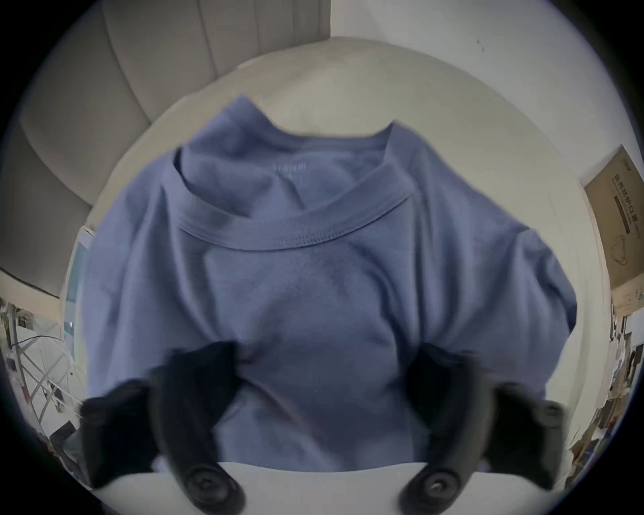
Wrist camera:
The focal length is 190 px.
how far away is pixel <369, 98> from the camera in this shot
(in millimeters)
roughly 151 millimeters
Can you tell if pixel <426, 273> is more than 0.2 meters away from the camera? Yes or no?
no
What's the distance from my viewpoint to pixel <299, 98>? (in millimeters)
roughly 150 millimeters
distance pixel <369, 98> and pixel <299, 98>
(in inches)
roughly 2.9 inches
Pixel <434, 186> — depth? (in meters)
roughly 0.107 meters
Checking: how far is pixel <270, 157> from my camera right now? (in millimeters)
roughly 124 millimeters
